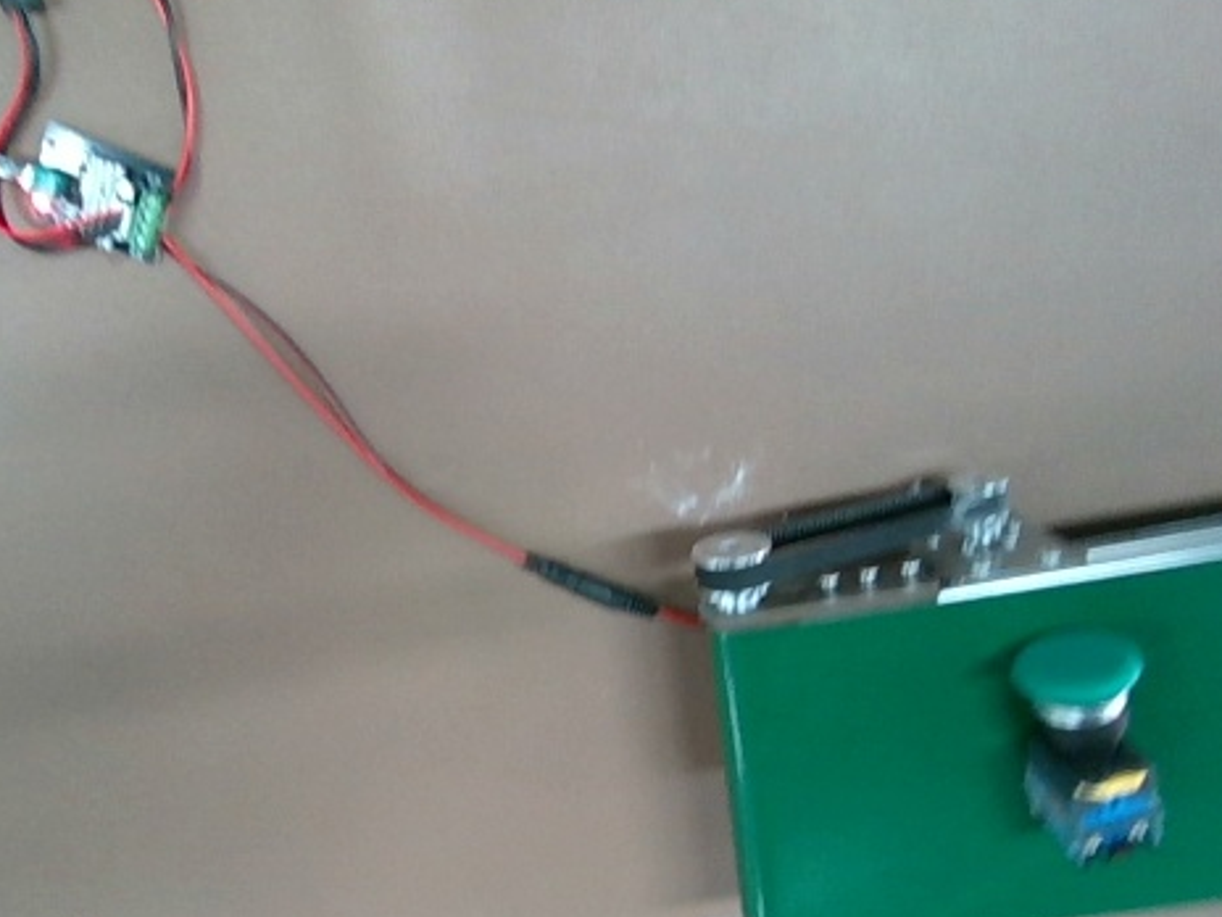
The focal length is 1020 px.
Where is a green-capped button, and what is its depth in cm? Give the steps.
Pixel: (1073, 667)
Opposite edges: (1077, 631), (1077, 704)
Size in pixels = 704 − 631 = 73 px
Actual size ≈ 2.7 cm
Distance = focal length × actual size ÷ size in pixels = 1020 × 2.7 ÷ 73 = 37.7 cm
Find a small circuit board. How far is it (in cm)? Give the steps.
Pixel: (82, 180)
Opposite edges: (27, 163), (163, 219)
Size in pixels = √((163 − 27)² + (219 − 163)²) = 147 px
Actual size ≈ 5.3 cm
Distance = focal length × actual size ÷ size in pixels = 1020 × 5.3 ÷ 147 = 36.8 cm
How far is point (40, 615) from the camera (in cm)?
44.4
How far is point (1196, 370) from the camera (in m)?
0.399
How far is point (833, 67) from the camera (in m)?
0.366
